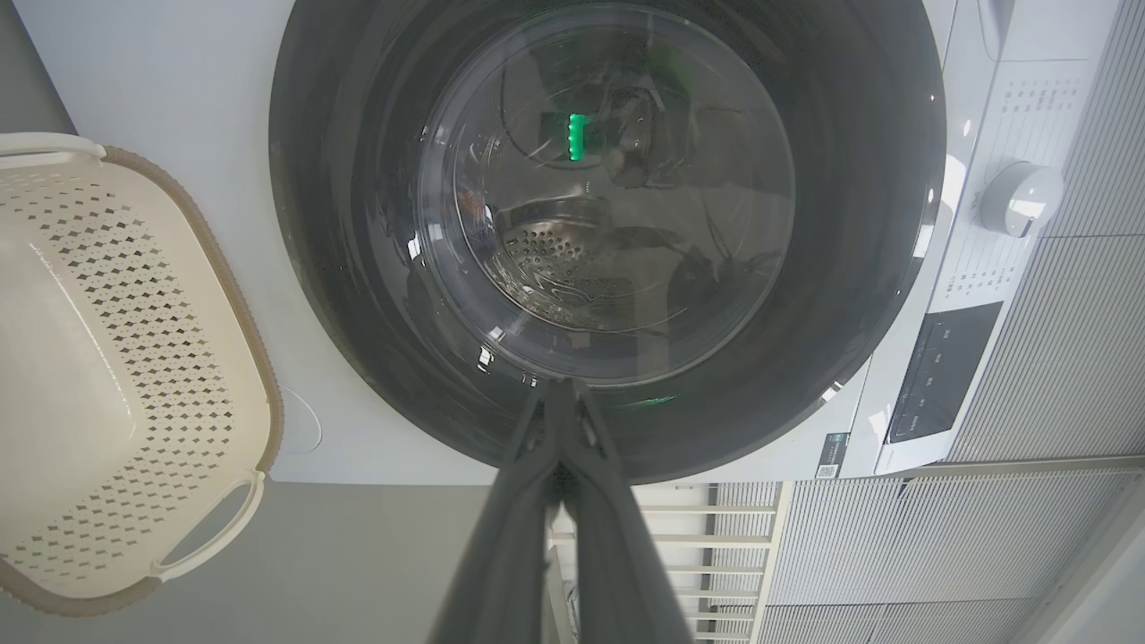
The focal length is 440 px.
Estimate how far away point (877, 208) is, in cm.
32.0
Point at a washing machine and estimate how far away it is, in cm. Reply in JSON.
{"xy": [698, 204], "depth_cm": 37.6}
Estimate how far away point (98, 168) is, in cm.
29.7
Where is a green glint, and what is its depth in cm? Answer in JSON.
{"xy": [578, 119], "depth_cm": 35.5}
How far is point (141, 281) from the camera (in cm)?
36.5
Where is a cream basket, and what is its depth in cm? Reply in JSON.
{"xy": [140, 403], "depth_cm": 40.3}
